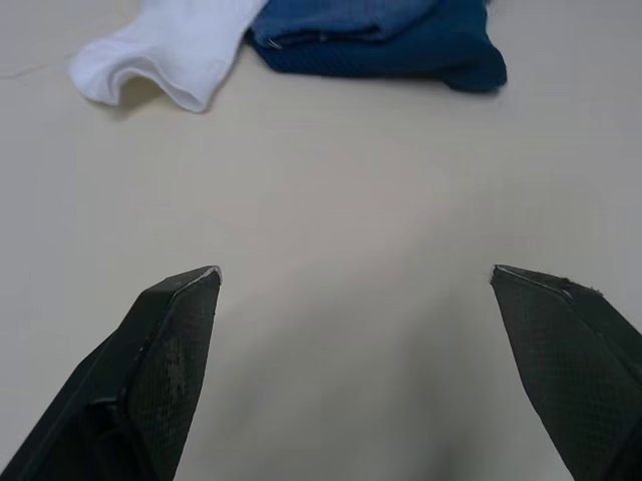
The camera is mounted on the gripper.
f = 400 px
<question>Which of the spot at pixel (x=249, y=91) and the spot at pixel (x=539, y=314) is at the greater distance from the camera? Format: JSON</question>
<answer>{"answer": "spot at pixel (x=249, y=91)"}</answer>
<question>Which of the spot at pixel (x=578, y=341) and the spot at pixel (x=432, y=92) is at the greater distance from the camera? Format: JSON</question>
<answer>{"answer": "spot at pixel (x=432, y=92)"}</answer>
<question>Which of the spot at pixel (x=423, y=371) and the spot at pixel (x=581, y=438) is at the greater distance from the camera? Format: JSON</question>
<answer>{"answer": "spot at pixel (x=423, y=371)"}</answer>
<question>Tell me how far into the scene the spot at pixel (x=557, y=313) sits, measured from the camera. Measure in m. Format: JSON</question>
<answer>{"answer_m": 0.073}</answer>
